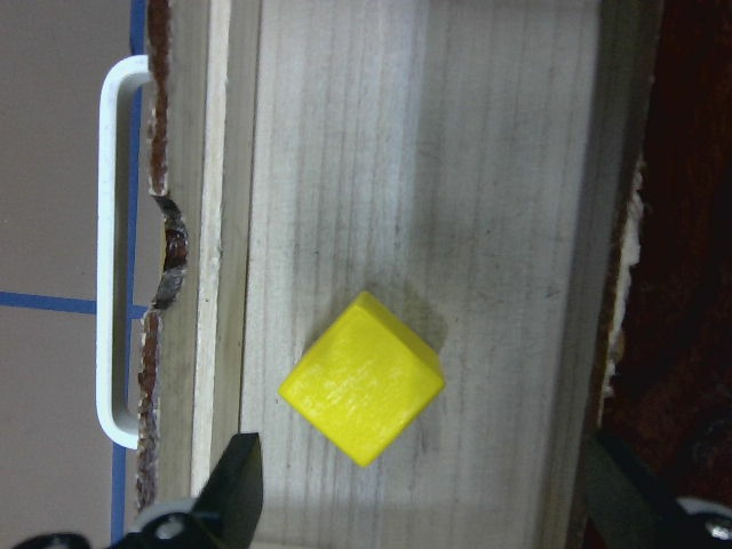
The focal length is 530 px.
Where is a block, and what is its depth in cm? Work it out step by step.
Pixel: (367, 378)
Edge pixels: (319, 429), (410, 331)
Apparent size = √((410 - 319)² + (429 - 331)²) = 134 px
Physical size ≈ 5.5 cm
Distance from the camera = focal length × physical size / apparent size = 530 × 5.5 / 134 = 21.8 cm
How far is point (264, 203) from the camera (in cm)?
24.8
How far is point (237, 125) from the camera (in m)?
0.222
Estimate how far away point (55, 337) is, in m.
0.374
